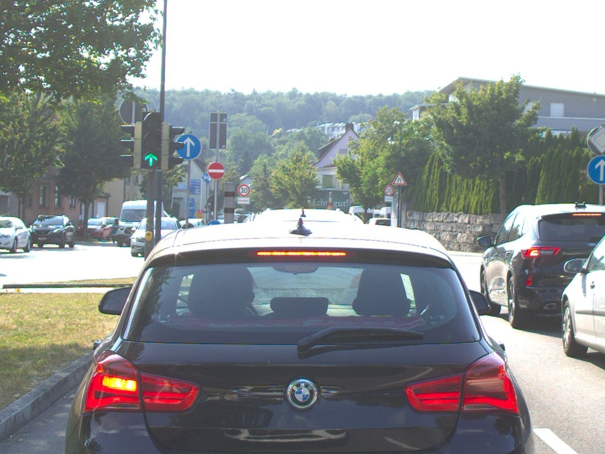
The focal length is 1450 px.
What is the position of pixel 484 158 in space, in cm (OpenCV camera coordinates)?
(767, -287, 6126)

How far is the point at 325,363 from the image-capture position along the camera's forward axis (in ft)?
16.1

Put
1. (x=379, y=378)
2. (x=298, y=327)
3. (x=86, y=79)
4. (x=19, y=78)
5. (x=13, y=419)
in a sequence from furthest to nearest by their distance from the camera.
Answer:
(x=86, y=79) > (x=19, y=78) > (x=13, y=419) > (x=298, y=327) > (x=379, y=378)

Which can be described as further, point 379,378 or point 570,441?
point 570,441

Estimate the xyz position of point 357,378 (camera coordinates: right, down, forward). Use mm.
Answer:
(184, 502, 4834)

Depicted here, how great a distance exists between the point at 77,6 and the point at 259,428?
12.6 metres

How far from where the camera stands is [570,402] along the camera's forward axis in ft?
38.0

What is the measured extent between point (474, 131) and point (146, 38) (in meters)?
45.3

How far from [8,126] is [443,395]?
60.8 metres

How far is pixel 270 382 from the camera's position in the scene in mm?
4871

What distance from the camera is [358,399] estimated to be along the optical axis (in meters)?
4.80

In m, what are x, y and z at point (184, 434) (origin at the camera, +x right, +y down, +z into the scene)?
(-0.40, 0.70, 4.92)

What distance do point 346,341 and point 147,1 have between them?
1268cm

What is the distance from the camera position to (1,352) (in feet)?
45.6

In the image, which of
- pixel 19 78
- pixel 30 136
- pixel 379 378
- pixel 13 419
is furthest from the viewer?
pixel 30 136

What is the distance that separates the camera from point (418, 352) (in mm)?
5048

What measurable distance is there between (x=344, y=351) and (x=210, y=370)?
0.46 metres

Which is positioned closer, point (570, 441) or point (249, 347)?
point (249, 347)

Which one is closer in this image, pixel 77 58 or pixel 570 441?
pixel 570 441

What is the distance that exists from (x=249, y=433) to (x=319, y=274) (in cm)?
69

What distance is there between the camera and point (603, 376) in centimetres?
1359

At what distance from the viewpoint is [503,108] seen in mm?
60714

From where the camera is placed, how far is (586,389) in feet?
41.1
